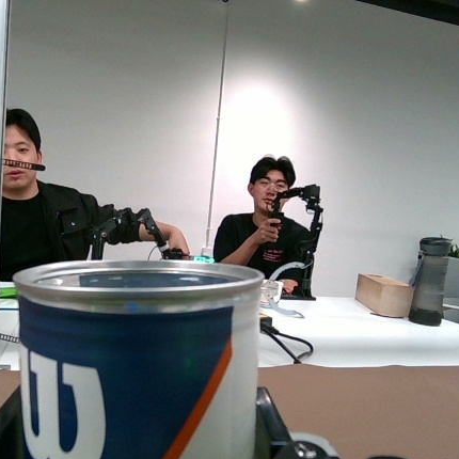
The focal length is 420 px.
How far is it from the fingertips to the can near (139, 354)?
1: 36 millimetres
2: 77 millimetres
2
